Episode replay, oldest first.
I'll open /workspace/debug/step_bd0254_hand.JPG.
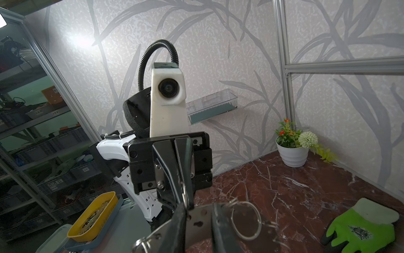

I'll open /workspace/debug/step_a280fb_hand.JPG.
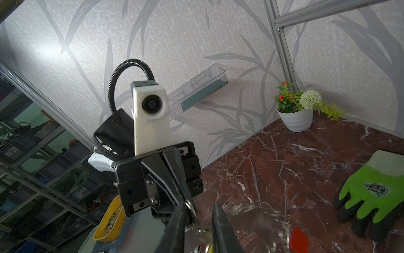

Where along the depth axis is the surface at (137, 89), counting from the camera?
Estimated at 146 mm.
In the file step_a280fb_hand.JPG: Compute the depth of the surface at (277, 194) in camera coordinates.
Looks like 493 mm.
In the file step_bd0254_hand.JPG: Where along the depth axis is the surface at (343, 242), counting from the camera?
Approximately 387 mm.
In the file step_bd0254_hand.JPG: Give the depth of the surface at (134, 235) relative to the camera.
Roughly 649 mm from the viewpoint.
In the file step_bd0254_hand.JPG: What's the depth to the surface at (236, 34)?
Roughly 671 mm.
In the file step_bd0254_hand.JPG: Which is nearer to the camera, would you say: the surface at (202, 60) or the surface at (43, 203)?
That would be the surface at (202, 60).
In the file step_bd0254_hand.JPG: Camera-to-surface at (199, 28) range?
It's 646 mm away.
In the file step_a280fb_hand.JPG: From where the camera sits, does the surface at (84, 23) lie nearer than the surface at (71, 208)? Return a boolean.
True
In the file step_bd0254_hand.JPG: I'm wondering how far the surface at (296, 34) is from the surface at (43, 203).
It comes to 3355 mm.
